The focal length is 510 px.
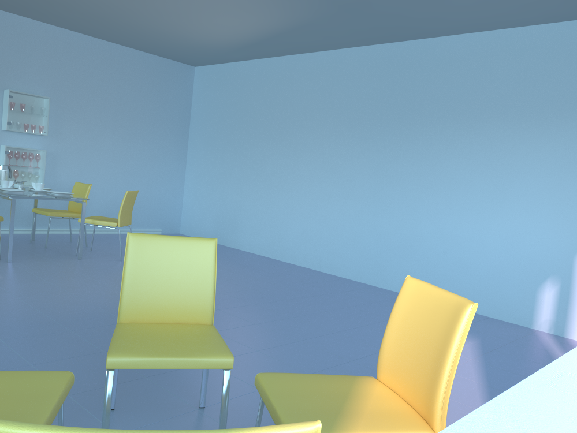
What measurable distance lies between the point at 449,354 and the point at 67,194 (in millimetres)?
4586

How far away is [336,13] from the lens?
4610mm

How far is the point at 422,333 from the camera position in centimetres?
144

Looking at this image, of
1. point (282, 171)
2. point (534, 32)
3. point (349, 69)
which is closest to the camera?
point (534, 32)

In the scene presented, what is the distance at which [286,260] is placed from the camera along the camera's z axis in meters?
6.09

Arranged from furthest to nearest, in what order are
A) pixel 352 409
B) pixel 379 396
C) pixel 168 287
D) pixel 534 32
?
pixel 534 32 → pixel 168 287 → pixel 379 396 → pixel 352 409

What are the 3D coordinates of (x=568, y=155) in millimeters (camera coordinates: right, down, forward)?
(2207, -485, 4036)

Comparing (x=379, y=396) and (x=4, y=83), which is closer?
(x=379, y=396)

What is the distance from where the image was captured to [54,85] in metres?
6.18

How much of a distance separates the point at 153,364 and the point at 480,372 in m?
2.04

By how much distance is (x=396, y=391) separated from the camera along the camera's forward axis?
151 cm

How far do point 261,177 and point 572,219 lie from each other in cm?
359

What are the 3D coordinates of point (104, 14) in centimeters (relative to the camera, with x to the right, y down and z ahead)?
(-195, -213, 542)

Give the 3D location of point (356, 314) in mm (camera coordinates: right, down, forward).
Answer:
(522, 750, 3922)

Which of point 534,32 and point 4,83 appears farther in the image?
point 4,83

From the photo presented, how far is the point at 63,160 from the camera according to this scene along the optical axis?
6.37 meters

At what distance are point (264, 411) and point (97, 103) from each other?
18.2 feet

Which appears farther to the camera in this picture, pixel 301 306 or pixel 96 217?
pixel 96 217

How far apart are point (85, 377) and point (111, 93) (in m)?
5.21

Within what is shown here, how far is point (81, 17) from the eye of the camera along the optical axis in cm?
560

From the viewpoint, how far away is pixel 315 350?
2.96 m

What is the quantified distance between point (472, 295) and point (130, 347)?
3.51m

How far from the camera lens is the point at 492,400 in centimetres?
62
